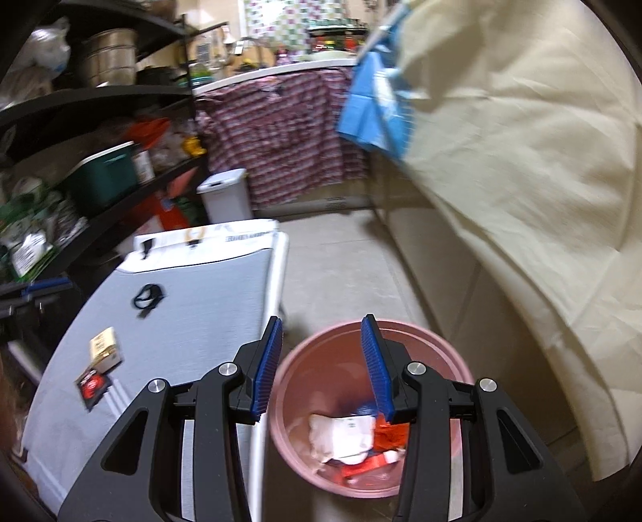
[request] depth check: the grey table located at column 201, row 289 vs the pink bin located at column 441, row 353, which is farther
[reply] The grey table
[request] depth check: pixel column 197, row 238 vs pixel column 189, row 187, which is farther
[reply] Pixel column 189, row 187
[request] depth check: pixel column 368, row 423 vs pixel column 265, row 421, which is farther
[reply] Pixel column 368, row 423
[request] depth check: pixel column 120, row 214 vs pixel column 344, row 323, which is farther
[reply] Pixel column 120, row 214
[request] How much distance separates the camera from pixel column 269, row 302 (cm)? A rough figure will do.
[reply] 35 centimetres
